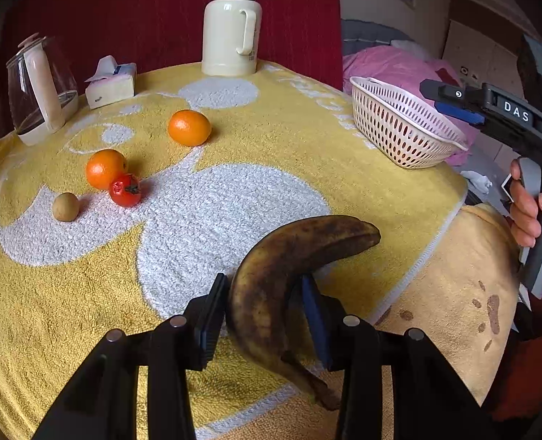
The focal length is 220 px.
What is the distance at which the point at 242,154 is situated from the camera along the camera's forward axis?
0.209 m

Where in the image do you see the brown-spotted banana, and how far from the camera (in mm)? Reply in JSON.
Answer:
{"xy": [285, 269], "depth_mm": 105}

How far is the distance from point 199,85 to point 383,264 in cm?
38.5

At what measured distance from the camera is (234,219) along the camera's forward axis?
0.158 m

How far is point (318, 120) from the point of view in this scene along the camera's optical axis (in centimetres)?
28.5

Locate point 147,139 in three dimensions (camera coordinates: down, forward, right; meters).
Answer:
(-0.091, 0.210, -0.137)

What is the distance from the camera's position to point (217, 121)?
9.73 inches

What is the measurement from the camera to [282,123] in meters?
0.262

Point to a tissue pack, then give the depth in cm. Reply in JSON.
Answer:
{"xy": [111, 83], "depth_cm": 25.4}

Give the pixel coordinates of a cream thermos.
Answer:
[231,31]

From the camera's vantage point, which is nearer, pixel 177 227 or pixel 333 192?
pixel 177 227

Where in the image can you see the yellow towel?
(68, 309)

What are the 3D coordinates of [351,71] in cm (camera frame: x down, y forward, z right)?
(-98.7, 116.6, 54.4)

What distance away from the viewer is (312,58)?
0.929 m

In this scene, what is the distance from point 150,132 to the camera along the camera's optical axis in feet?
0.713

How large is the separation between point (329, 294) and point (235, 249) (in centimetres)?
6.7

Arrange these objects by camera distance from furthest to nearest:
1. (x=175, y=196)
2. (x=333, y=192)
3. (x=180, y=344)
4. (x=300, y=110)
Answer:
(x=300, y=110)
(x=333, y=192)
(x=175, y=196)
(x=180, y=344)

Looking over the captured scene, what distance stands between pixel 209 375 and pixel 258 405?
0.096 ft

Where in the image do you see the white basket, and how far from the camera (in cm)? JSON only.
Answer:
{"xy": [404, 128], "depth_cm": 19.3}

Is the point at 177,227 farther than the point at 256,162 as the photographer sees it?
No

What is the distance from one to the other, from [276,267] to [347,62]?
1.616 metres

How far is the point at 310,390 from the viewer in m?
0.076

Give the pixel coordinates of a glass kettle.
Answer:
[41, 89]
